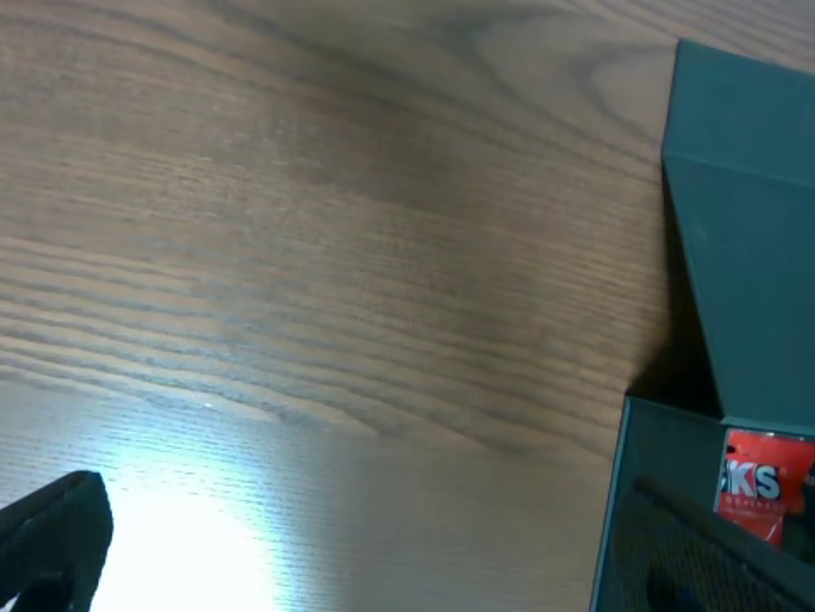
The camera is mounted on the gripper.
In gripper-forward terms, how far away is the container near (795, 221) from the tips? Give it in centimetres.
28.6 cm.
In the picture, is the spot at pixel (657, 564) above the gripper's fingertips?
Nope.
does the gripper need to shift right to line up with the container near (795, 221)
Yep.
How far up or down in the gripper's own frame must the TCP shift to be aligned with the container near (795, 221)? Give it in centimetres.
Down by 3.8 cm.
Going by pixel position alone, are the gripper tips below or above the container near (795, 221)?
Below.
